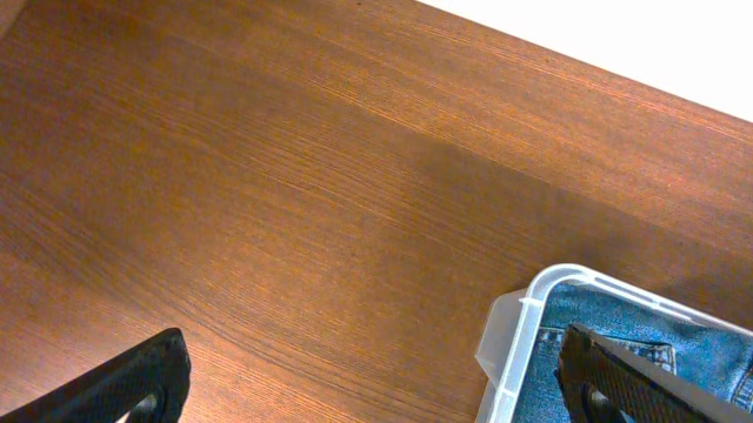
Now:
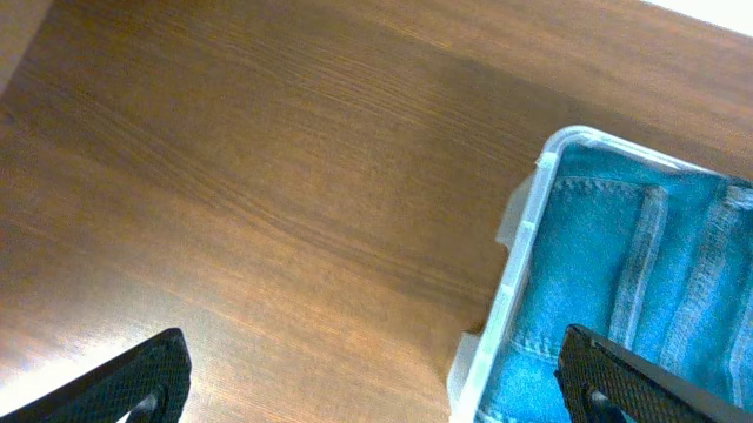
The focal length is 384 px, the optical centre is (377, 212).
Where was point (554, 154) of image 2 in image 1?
[539, 301]
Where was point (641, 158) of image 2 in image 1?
[645, 306]
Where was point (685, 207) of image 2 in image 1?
[700, 372]
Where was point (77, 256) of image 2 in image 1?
out of view
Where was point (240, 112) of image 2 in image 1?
[186, 200]
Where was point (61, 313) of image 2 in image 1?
out of view
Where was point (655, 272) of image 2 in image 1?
out of view
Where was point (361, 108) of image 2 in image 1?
[324, 198]
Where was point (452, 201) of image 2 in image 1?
[425, 309]
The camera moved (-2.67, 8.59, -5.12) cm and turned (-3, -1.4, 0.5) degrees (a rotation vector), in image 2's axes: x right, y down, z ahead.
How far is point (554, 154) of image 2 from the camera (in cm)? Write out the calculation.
In image 1: (539, 301)
Lens distortion: small
Without the rotation = (539, 301) rotated by (3, 1.4, -0.5) degrees = (549, 279)
Disparity in y = 279 - 154 = 125 px
Pixels from centre = 279 - 212 = 67 px
Depth = (focal length * move down - pixels from centre * move ahead) / disparity = (384 * 8.59 - 67 * (-5.12)) / 125 = (3298.56 - (-343.04)) / 125 = 3641.6 / 125 = 29.1 cm
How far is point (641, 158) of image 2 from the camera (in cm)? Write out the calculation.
In image 1: (645, 306)
Lens distortion: small
Without the rotation = (645, 306) rotated by (3, 1.4, -0.5) degrees = (657, 284)
Disparity in y = 284 - 158 = 126 px
Pixels from centre = 284 - 212 = 72 px
Depth = (focal length * move down - pixels from centre * move ahead) / disparity = (384 * 8.59 - 72 * (-5.12)) / 126 = (3298.56 - (-368.64)) / 126 = 3667.2 / 126 = 29.1 cm
